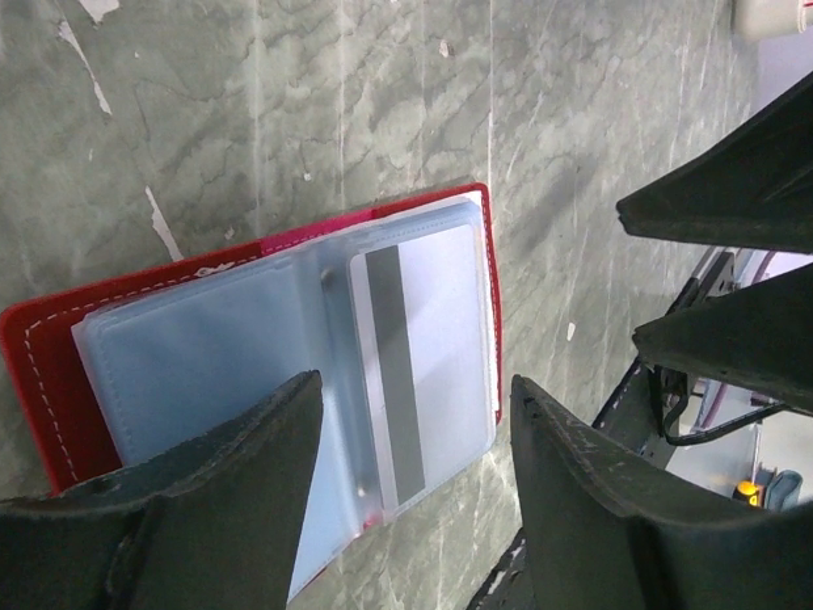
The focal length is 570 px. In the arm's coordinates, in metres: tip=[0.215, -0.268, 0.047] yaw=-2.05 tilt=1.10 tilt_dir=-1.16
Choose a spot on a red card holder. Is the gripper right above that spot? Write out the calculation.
Red card holder: pixel (36, 324)
Where the gripper would land: (352, 371)
Offset right in the picture ≈ -0.075 m
Offset up in the picture ≈ 0.019 m
Picture right, in the arm's axes = (cos(yaw), sin(yaw)) = (cos(-2.05), sin(-2.05)) = (-0.461, -0.887)
Picture up, in the arm's axes = (-sin(yaw), cos(yaw)) = (0.887, -0.461)
Move = offset right × picture right + offset up × picture up = -0.075 × (-0.461, -0.887) + 0.019 × (0.887, -0.461) = (0.051, 0.058) m
Goal = tip + move = (0.215, -0.268) + (0.051, 0.058) = (0.266, -0.210) m
Length of the move = √(0.051² + 0.058²) = 0.077 m
Lined up (within 0.02 m)? 0.077 ≥ 0.02, so no
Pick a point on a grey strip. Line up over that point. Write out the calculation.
Grey strip: pixel (383, 261)
Where the gripper would land: (352, 371)
Offset right in the picture ≈ 0.010 m
Offset up in the picture ≈ 0.031 m
Picture right, in the arm's axes = (cos(yaw), sin(yaw)) = (cos(-2.05), sin(-2.05)) = (-0.461, -0.887)
Picture up, in the arm's axes = (-sin(yaw), cos(yaw)) = (0.887, -0.461)
Move = offset right × picture right + offset up × picture up = 0.010 × (-0.461, -0.887) + 0.031 × (0.887, -0.461) = (0.023, -0.023) m
Goal = tip + move = (0.215, -0.268) + (0.023, -0.023) = (0.238, -0.291) m
Length of the move = √(0.023² + (-0.023)²) = 0.033 m
Lined up already (within 0.02 m)? 0.033 ≥ 0.02, so no
